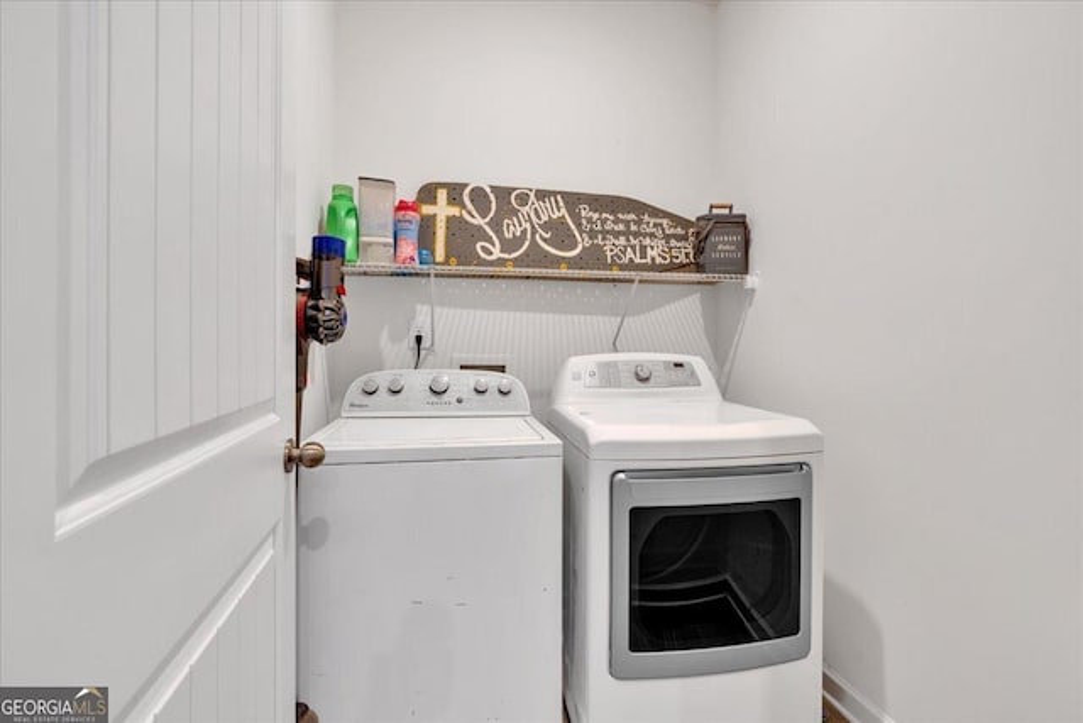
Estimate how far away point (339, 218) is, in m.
1.690
